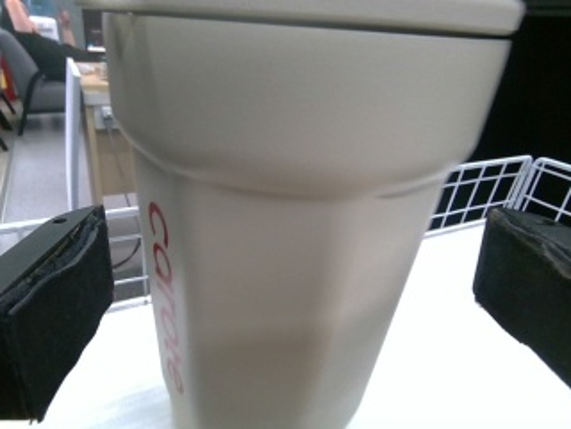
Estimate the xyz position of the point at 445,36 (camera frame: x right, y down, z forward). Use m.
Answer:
(0.025, -0.028, 0.063)

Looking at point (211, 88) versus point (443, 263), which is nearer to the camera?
point (211, 88)

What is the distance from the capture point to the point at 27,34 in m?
2.911

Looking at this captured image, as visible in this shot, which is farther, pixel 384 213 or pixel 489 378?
pixel 489 378

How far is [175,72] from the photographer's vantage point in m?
0.063

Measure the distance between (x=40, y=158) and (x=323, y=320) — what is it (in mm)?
3052

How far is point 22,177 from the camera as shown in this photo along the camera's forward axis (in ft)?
7.435

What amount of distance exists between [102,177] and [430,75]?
1.524m

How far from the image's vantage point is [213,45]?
59 millimetres

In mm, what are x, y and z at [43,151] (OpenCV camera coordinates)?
(-1790, -470, 2717)

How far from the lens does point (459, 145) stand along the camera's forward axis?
0.078m

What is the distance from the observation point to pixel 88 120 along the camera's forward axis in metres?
1.288

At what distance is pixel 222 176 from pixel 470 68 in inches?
1.84

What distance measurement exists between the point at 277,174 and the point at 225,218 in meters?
0.016

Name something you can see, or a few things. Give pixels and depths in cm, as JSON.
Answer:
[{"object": "close cup", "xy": [295, 222], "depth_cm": 7.6}]

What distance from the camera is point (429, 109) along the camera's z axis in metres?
0.068

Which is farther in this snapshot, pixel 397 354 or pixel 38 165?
pixel 38 165

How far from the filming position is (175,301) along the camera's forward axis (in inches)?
3.85
